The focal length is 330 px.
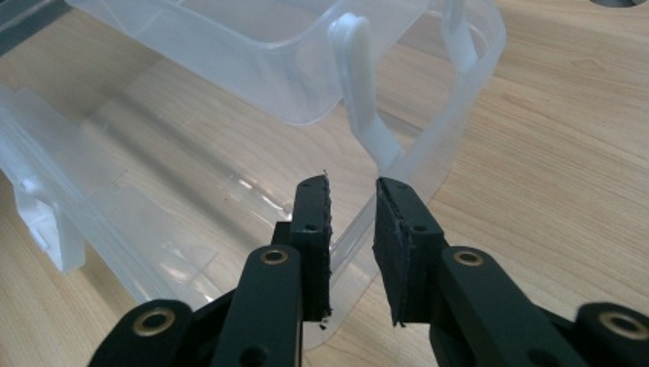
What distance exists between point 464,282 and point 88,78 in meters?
0.424

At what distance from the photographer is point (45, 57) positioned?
0.390 metres

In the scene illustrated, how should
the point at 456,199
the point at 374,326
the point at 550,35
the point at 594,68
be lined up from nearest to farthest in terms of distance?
the point at 374,326 < the point at 456,199 < the point at 594,68 < the point at 550,35

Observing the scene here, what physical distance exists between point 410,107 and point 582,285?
6.17 inches

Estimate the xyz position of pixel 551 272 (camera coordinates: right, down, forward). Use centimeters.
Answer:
(12.6, 5.0, 18.3)

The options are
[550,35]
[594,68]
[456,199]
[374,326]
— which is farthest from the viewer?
[550,35]

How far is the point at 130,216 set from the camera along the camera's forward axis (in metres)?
0.250

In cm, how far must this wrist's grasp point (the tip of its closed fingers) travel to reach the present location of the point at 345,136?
14.7

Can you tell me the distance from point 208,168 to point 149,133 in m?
0.079

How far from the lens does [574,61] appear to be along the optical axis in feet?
0.835

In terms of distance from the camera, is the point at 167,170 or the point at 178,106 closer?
the point at 167,170

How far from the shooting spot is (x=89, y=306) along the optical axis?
0.218 m

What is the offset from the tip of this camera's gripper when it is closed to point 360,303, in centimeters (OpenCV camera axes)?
(1.2, 6.3, 8.0)

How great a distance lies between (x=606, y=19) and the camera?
0.888 ft

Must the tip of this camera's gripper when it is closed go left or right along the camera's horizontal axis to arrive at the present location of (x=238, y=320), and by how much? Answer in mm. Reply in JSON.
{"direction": "left", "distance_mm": 23}

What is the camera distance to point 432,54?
0.285 metres

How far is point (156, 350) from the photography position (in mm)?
50

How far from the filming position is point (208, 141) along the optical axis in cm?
27.5

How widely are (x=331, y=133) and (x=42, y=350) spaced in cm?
23.7

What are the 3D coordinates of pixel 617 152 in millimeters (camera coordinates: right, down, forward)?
(188, -20, 211)

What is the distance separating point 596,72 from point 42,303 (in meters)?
0.427

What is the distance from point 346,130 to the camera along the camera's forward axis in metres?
0.256

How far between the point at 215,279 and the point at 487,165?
0.194m

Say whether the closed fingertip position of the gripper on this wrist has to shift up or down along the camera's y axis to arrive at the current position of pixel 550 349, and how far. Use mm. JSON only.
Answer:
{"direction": "down", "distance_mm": 18}

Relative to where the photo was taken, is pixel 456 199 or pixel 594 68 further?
pixel 594 68

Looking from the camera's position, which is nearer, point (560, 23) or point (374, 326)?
point (374, 326)

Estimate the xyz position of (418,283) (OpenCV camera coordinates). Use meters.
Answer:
(0.022, 0.023, 0.076)
